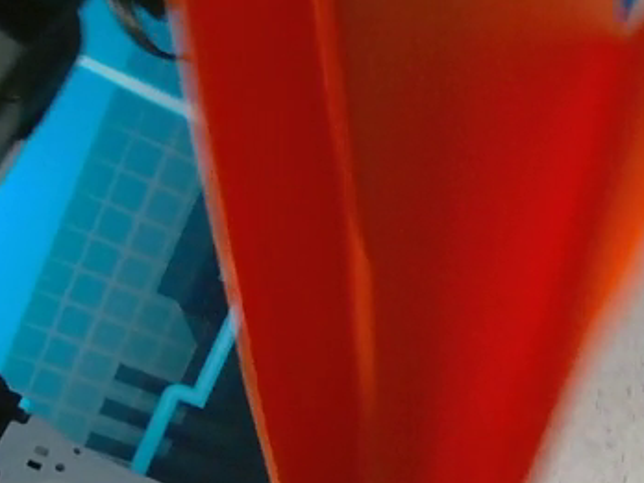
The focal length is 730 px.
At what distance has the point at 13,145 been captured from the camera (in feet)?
0.991

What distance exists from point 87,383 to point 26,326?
8.5cm

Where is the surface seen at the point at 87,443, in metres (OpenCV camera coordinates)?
(-0.253, 0.220, 0.799)

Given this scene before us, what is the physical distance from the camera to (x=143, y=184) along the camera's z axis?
2.481ft

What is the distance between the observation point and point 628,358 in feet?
1.493

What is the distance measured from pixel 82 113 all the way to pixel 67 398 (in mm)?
294

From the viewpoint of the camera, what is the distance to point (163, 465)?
815 millimetres

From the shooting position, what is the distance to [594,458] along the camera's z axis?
439 mm

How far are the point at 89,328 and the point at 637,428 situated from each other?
0.563 meters

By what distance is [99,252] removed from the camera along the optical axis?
2.501ft

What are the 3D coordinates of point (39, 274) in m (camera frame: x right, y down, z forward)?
(-0.279, 0.035, 0.759)

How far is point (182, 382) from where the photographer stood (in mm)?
799

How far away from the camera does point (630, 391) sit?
0.438 meters

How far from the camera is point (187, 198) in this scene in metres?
0.764

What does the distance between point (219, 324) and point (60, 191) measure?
20.3 cm

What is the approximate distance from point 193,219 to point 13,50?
0.507 meters

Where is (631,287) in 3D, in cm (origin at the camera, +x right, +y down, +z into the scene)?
(21.7, 3.1, 48.7)
